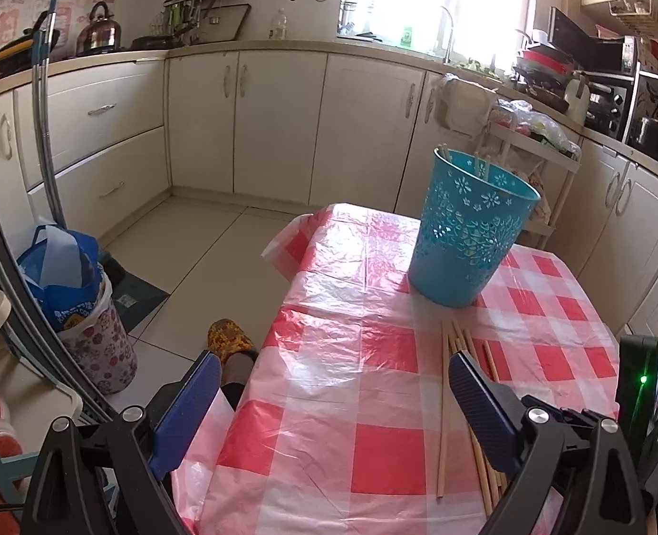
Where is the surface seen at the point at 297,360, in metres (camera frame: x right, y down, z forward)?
(-0.027, 0.079, 0.241)

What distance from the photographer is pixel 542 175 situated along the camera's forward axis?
93.8 centimetres

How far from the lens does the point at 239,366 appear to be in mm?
581

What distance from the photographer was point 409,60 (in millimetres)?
857

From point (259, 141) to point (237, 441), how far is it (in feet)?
3.931

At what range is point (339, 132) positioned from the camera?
3.536ft

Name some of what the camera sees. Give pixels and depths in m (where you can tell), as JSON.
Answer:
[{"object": "blue bag", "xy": [74, 296]}, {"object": "basket", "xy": [469, 229], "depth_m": 0.265}, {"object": "chopsticks", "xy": [442, 415], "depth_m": 0.213}, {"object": "green light", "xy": [643, 381]}]

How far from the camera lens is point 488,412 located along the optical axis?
76 mm

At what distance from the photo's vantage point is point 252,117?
108.6 centimetres

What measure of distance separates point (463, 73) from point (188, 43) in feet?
4.640

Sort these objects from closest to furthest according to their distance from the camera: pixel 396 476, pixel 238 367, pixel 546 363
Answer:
pixel 396 476, pixel 546 363, pixel 238 367

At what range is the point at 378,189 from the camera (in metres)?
1.194

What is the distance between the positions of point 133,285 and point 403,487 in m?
0.989

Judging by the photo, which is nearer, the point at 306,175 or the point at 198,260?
the point at 198,260

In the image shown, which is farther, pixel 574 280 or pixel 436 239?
pixel 574 280

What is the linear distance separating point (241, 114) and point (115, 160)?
56.4 cm

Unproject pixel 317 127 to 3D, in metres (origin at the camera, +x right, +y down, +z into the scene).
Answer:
(-0.046, -0.560, 1.079)

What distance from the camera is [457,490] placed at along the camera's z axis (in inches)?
6.06
